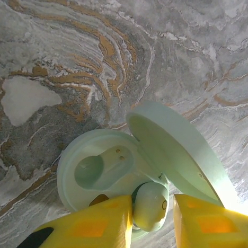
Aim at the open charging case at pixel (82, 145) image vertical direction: up
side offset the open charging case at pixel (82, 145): 2.9 centimeters left
